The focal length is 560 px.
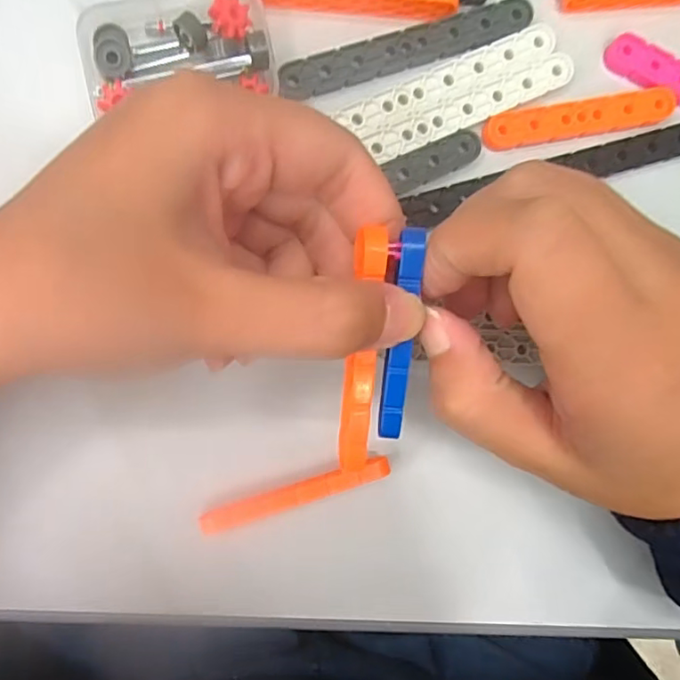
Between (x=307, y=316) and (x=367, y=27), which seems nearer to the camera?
(x=307, y=316)

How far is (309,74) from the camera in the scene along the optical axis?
0.22 metres

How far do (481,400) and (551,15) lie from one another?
17.1cm

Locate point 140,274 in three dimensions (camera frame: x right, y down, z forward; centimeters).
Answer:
(-4.5, -1.5, 12.4)

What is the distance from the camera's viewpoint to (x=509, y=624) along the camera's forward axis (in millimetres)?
227

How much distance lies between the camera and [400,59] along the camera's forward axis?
22.5cm

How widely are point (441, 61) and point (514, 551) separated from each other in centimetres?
19.2

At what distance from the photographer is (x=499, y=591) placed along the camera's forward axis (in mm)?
227

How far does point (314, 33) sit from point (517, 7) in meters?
0.08

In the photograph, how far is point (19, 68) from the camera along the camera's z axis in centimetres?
21.5

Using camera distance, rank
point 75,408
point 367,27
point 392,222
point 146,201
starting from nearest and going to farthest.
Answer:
point 146,201
point 392,222
point 75,408
point 367,27

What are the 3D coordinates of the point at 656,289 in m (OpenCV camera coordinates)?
(0.068, -0.010, 0.131)

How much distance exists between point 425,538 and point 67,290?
0.17 m

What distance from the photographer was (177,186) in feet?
0.42

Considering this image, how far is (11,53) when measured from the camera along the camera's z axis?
0.699 ft

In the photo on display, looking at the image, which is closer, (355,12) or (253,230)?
(253,230)

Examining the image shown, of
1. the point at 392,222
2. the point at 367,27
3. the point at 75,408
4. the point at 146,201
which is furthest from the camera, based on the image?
the point at 367,27

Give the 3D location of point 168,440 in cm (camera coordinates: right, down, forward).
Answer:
(-6.5, 3.8, 20.5)

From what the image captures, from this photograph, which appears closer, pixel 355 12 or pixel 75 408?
pixel 75 408

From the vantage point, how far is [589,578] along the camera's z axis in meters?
0.23

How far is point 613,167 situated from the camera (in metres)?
0.24

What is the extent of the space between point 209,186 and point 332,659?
1.036 feet

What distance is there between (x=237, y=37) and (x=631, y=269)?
15.4 centimetres
